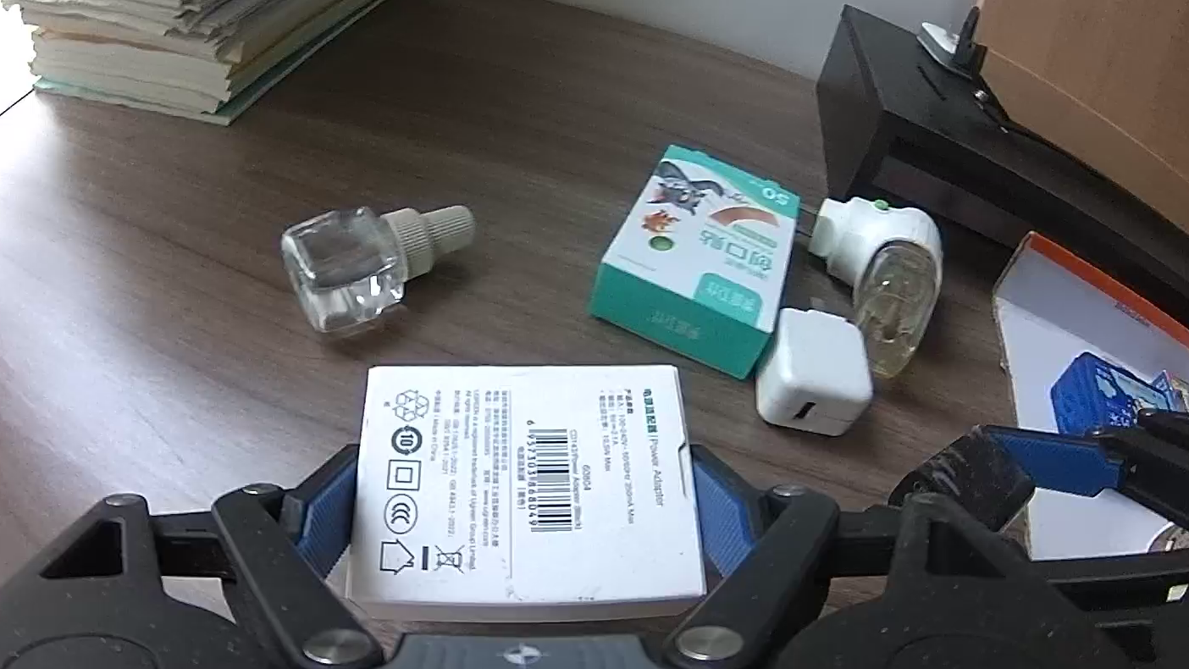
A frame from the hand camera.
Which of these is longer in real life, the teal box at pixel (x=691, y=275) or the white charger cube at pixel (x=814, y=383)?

The teal box

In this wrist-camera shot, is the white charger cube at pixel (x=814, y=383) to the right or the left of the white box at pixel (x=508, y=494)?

Right

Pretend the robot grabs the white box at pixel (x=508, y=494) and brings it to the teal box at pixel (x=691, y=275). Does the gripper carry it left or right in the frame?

Right

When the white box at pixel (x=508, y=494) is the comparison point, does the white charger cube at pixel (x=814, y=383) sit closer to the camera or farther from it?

Farther

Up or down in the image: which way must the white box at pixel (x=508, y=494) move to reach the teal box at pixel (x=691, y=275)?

Up

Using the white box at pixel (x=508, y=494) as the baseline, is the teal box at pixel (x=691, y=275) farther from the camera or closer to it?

Farther

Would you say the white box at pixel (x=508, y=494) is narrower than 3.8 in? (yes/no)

Yes

